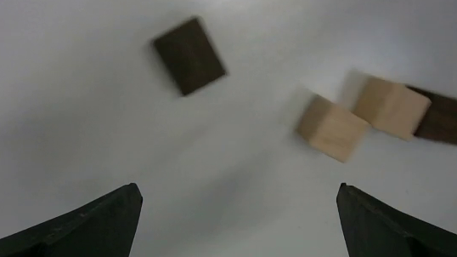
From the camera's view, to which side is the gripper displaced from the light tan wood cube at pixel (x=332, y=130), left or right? Left
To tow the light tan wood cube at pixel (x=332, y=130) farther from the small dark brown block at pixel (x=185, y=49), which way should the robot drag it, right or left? Right
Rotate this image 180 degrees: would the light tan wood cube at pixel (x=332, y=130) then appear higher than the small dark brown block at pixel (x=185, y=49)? Yes
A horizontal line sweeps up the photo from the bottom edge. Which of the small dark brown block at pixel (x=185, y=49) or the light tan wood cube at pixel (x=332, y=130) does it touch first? The light tan wood cube
